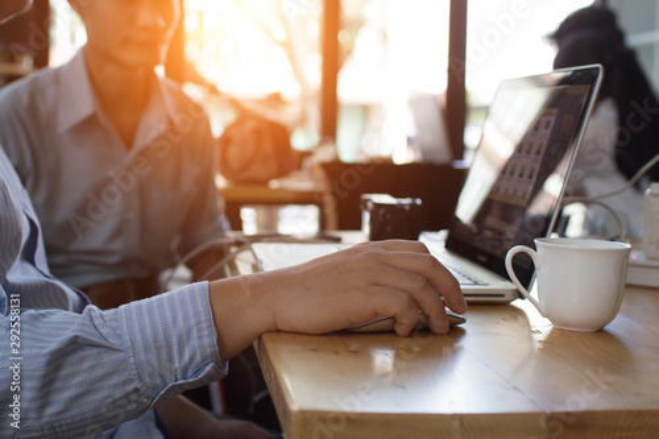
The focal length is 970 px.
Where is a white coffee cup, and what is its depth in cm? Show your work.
Position in the image: (576, 280)
Edges: (506, 263), (622, 292)
Apparent span = √((622 - 506)² + (292 - 263)²) = 120 px
Actual span ≈ 10.2 cm
Distance = focal length · actual span / apparent span = 970 · 10.2 / 120 = 82.5 cm
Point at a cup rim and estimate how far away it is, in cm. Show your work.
Position in the image: (583, 243)
Edges: (534, 240), (630, 247)
Apparent span = √((630 - 534)² + (247 - 240)²) = 96 px
Actual span ≈ 8.8 cm
Distance = focal length · actual span / apparent span = 970 · 8.8 / 96 = 88.9 cm
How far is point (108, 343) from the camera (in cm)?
77.9
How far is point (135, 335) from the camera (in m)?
0.783
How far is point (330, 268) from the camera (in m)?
0.812
